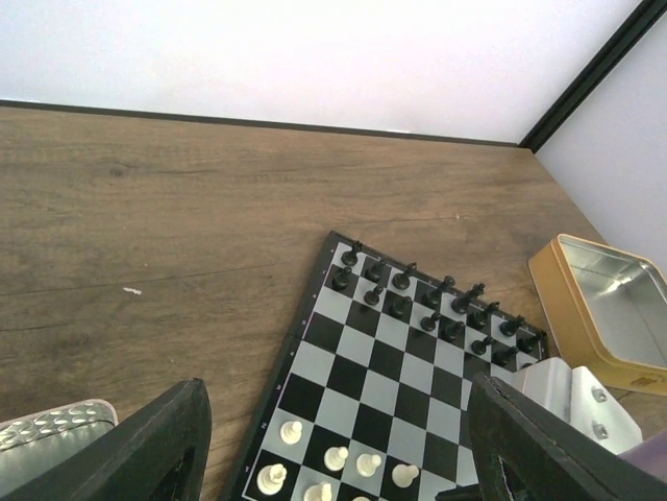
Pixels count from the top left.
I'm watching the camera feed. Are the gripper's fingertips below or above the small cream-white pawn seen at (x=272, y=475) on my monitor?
Above
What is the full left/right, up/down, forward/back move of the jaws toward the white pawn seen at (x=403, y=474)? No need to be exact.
Right by 5 cm; down by 21 cm; forward by 14 cm
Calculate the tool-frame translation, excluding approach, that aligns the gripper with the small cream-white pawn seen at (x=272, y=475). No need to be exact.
Left by 5 cm; down by 18 cm
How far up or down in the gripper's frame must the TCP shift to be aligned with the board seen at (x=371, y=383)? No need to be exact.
Down by 18 cm
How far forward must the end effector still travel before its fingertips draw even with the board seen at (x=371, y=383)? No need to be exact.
20 cm
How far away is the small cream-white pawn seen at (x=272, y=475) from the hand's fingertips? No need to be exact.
22 cm
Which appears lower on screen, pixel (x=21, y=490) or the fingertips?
Pixel (x=21, y=490)
